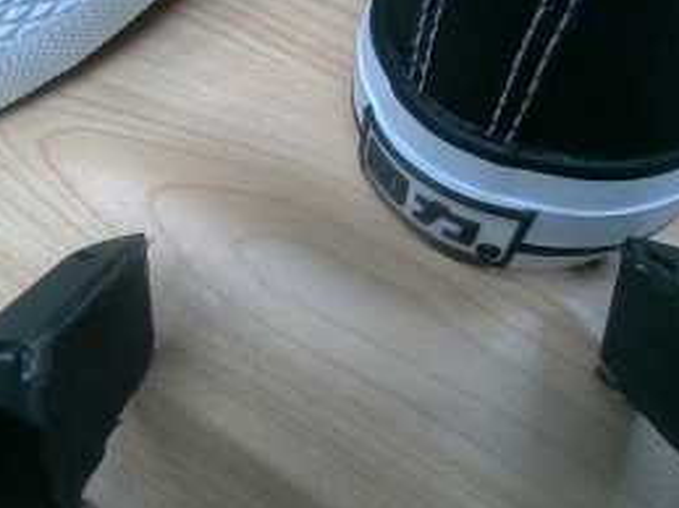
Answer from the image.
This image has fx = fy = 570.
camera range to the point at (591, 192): 9 centimeters
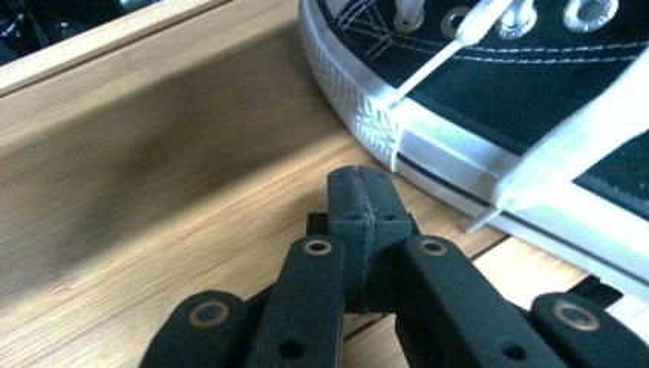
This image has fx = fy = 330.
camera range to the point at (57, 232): 13 centimeters
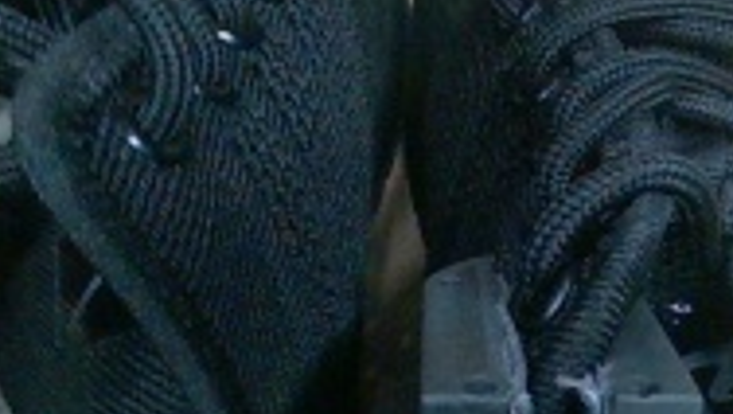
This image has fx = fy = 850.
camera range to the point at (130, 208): 8 centimeters
